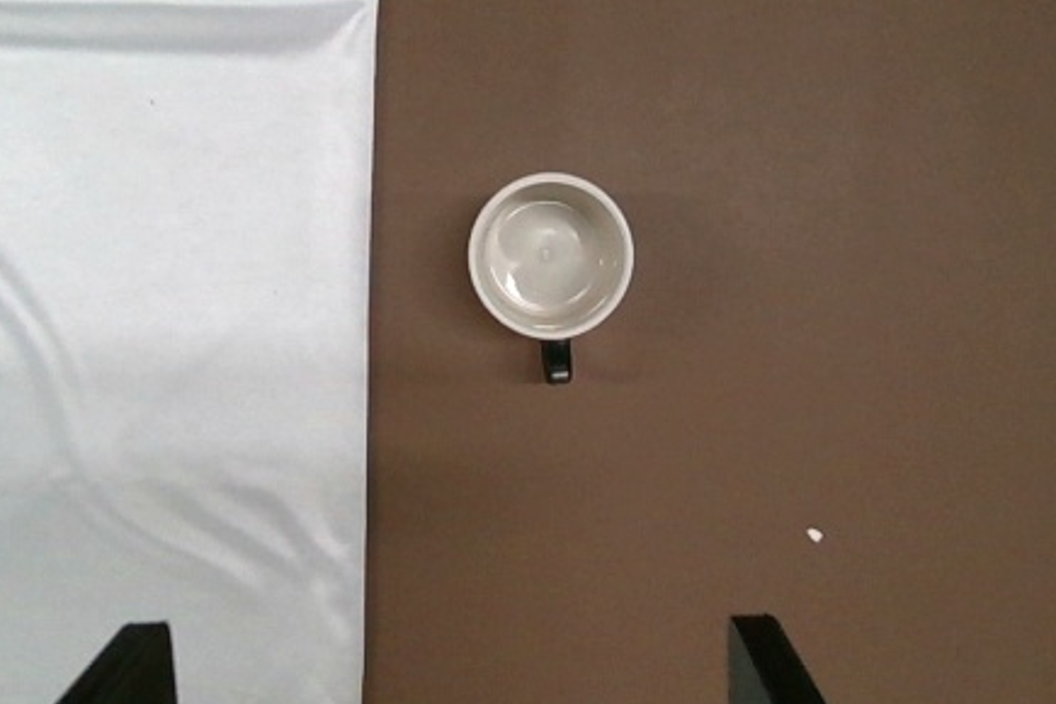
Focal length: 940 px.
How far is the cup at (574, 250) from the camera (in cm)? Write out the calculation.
Actual span ≈ 10.1 cm
Opposite edges: (496, 316), (619, 214)
Span in pixels = √((619 - 496)² + (316 - 214)²) = 160 px
Depth = focal length × actual span / span in pixels = 940 × 10.1 / 160 = 59.3 cm
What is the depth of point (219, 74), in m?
0.62
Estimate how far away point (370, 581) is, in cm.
63.4
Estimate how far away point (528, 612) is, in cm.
63.5
